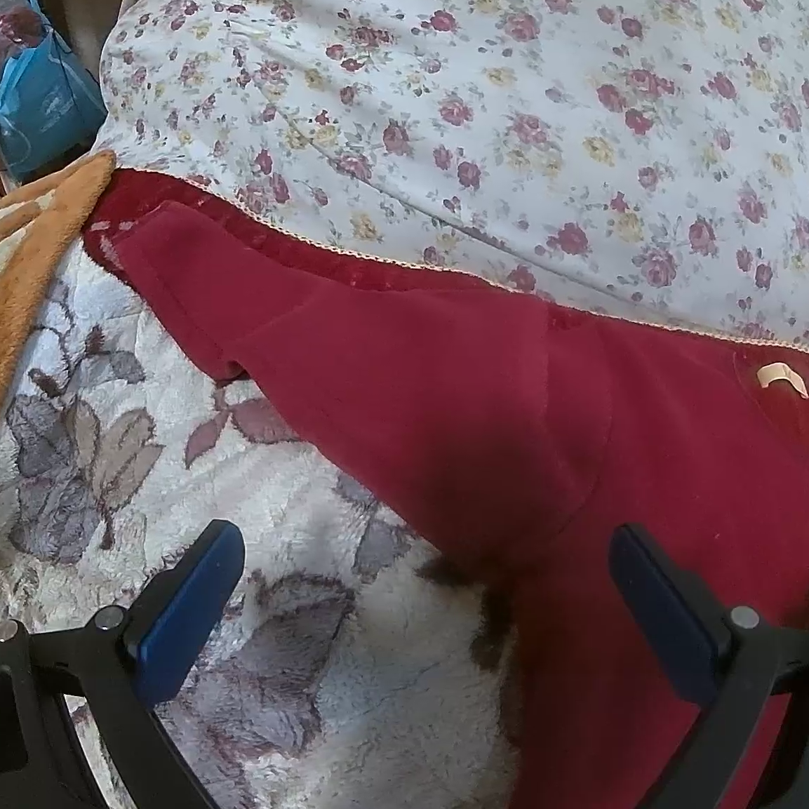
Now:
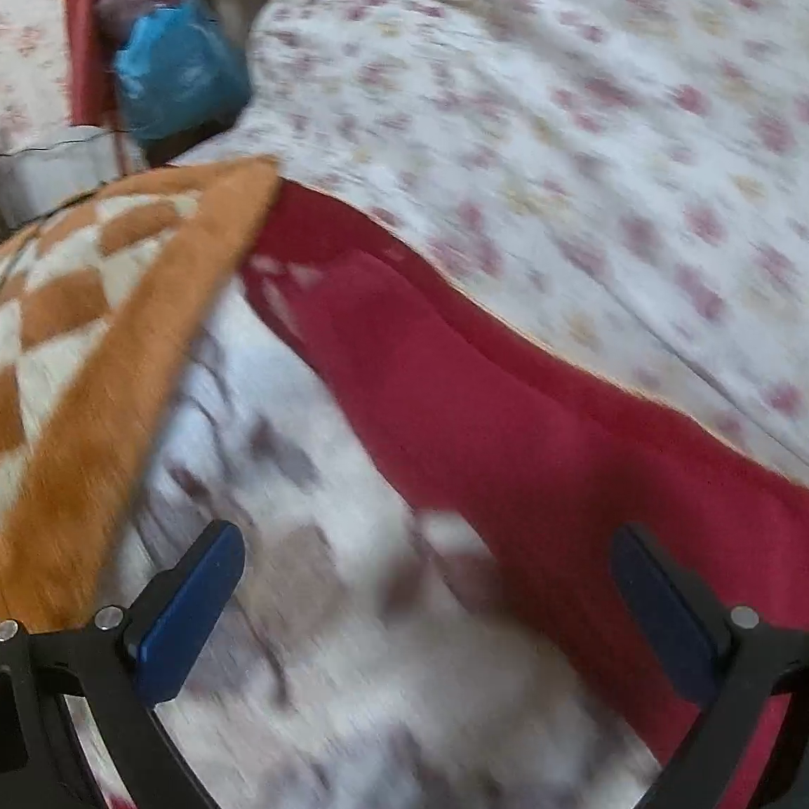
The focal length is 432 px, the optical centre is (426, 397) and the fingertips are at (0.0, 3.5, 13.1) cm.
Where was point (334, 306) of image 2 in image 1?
[147, 242]
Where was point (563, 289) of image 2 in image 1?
[340, 197]
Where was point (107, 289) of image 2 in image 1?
out of view
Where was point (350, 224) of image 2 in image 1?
[166, 186]
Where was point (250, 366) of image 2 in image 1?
[88, 295]
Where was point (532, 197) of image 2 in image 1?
[306, 132]
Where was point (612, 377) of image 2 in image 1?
[399, 260]
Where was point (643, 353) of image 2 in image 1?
[420, 232]
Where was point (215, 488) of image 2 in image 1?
[62, 383]
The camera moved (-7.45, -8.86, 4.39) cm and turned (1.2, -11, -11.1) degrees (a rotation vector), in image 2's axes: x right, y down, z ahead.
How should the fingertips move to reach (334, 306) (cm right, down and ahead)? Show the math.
Same point in image 1: (147, 242)
Lens distortion: too large to triangulate
Depth ≈ 25.7 cm
Right of the camera ≈ -5.7 cm
Down from the camera ≈ -5.5 cm
From the fingertips = (right, down, depth) − fingertips = (-5.7, -5.5, 25.7) − (0.0, 3.5, 13.1) = (-5.7, -9.0, 12.6) cm
Would the fingertips close on that exact spot? no
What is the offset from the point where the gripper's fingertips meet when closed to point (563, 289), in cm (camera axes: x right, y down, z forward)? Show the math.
Same point in image 1: (340, 197)
Lens distortion: too large to triangulate
Depth ≈ 30.0 cm
Right of the camera ≈ 10.1 cm
Down from the camera ≈ -7.9 cm
From the fingertips = (right, down, depth) − fingertips = (10.1, -7.9, 30.0) − (0.0, 3.5, 13.1) = (10.1, -11.4, 16.9) cm
Would the fingertips close on that exact spot? no
